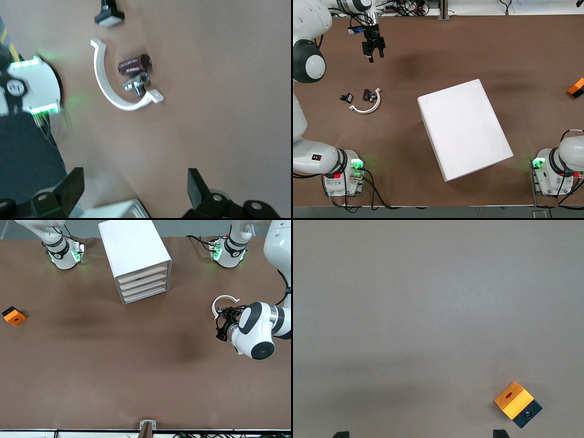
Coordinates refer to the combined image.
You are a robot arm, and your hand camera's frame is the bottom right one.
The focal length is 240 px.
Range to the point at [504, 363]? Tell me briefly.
The range from the camera to the point at [504, 363] is 24.1 in.

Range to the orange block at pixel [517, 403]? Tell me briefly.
The range from the camera to the orange block at pixel [517, 403] is 21.4 in.

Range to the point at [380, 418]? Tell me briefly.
The range from the camera to the point at [380, 418] is 24.1 in.

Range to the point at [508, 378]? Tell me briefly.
The range from the camera to the point at [508, 378] is 24.2 in.

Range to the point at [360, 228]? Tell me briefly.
The range from the camera to the point at [360, 228] is 23.3 in.

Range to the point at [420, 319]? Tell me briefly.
The range from the camera to the point at [420, 319] is 23.8 in.

